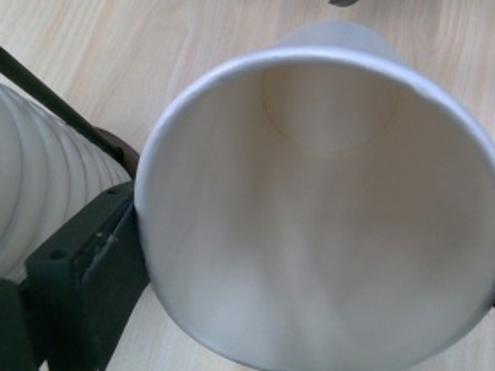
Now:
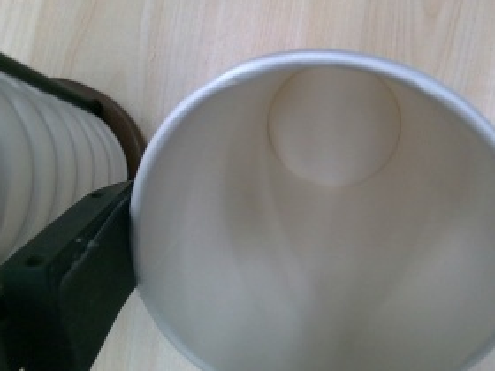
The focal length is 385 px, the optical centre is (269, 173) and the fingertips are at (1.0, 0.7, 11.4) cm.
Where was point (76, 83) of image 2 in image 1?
[103, 130]
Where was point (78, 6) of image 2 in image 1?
[113, 65]
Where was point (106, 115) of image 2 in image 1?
[127, 163]
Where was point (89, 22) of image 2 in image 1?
[121, 79]
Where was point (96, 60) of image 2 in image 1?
[123, 113]
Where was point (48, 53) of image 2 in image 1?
[79, 104]
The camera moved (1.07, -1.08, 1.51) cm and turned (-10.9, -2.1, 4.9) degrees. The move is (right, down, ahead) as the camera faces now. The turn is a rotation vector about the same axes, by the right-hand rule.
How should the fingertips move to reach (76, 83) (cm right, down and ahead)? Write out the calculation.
In image 1: (103, 130)
Lens distortion: small
Without the rotation = (103, 130) rotated by (10.9, 2.1, -4.9) degrees = (108, 69)
Parallax in x = 108 - 76 = 32 px
Pixels from centre = 108 - 269 = -161 px
Depth = (focal length * move right - pixels from centre * move ahead) / parallax = (385 * 1.07 - (-161) * 1.51) / 32 = (411.95 - (-243.11)) / 32 = 655.06 / 32 = 20.5 cm
Right of the camera = (x - centre x) * depth / focal length = (76 - 269) * 20.5 / 385 = -10.3 cm
Down from the camera = (y - centre y) * depth / focal length = (83 - 173) * 20.5 / 385 = -4.8 cm
Offset = (right, down, depth) - fingertips = (-10.3, -4.8, 20.5) - (1.0, 0.7, 11.4) = (-11.3, -5.5, 9.1) cm
Between the fingers? no
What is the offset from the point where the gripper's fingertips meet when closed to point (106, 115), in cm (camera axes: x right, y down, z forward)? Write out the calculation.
In image 1: (127, 163)
Lens distortion: small
Without the rotation = (127, 163) rotated by (10.9, 2.1, -4.9) degrees = (137, 101)
Parallax in x = 137 - 106 = 31 px
Pixels from centre = 137 - 269 = -132 px
Depth = (focal length * move right - pixels from centre * move ahead) / parallax = (385 * 1.07 - (-132) * 1.51) / 31 = (411.95 - (-199.32)) / 31 = 611.27 / 31 = 19.7 cm
Right of the camera = (x - centre x) * depth / focal length = (106 - 269) * 19.7 / 385 = -8.3 cm
Down from the camera = (y - centre y) * depth / focal length = (115 - 173) * 19.7 / 385 = -3.0 cm
Offset = (right, down, depth) - fingertips = (-8.3, -3.0, 19.7) - (1.0, 0.7, 11.4) = (-9.3, -3.7, 8.3) cm
Between the fingers? no
